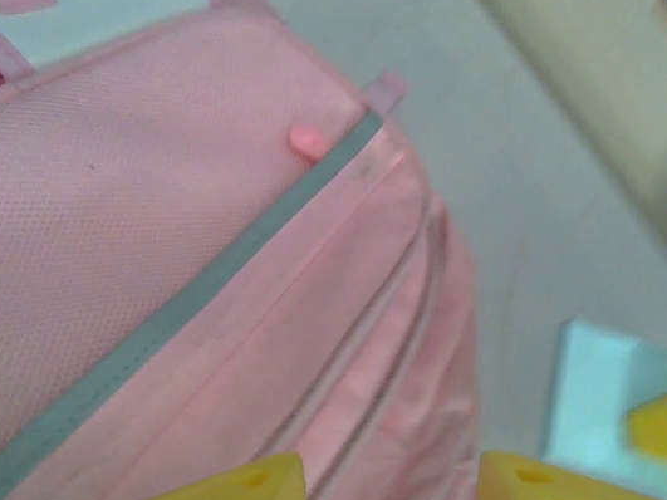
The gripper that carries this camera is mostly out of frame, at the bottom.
Operator: What's the along-axis gap between the gripper tips and the bag located at <227, 282>, in cm? Roughly is fine.
Robot: About 9 centimeters
Operator: Which way is the bag located at <227, 282>, left or right of the gripper jaws?
Robot: Left
